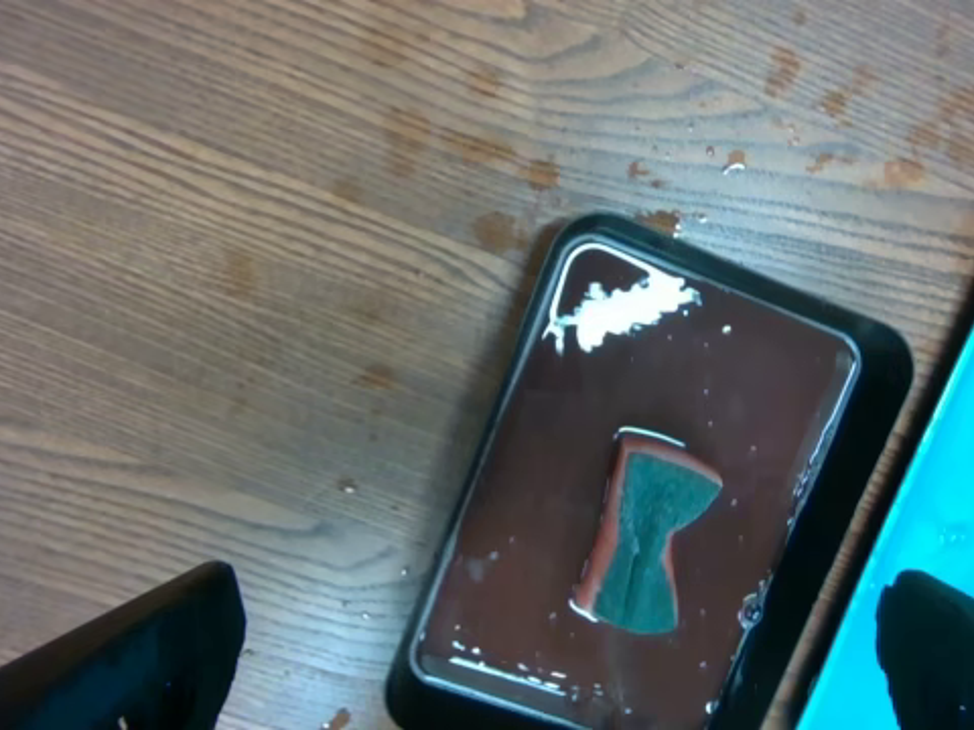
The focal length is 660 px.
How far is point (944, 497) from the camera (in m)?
0.365
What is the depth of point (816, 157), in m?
0.341
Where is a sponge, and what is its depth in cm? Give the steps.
Location: (666, 485)
Opposite edges: (622, 627), (675, 446)
Apparent size = √((675 - 622)² + (627 - 446)²) = 189 px
Actual size ≈ 9.9 cm
Distance = focal length × actual size / apparent size = 660 × 9.9 / 189 = 34.6 cm
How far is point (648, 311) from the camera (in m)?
0.340
